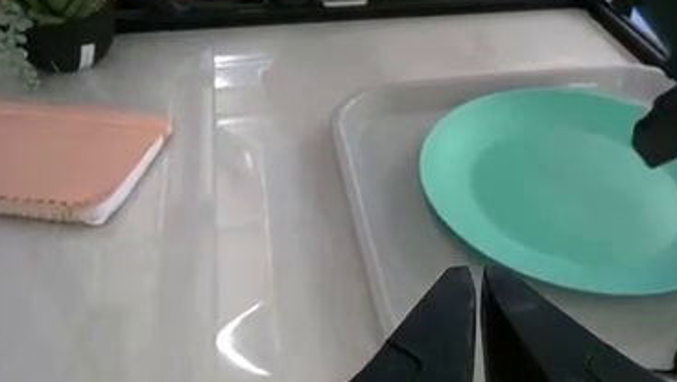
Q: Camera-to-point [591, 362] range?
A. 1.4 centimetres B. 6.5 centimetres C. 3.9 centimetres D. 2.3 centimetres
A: B. 6.5 centimetres
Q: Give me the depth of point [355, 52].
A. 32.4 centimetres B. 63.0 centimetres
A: B. 63.0 centimetres
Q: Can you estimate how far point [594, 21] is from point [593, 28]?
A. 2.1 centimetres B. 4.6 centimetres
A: A. 2.1 centimetres
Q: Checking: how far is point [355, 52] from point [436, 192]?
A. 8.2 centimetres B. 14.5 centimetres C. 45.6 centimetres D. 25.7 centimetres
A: D. 25.7 centimetres
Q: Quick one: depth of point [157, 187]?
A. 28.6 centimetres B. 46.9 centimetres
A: B. 46.9 centimetres
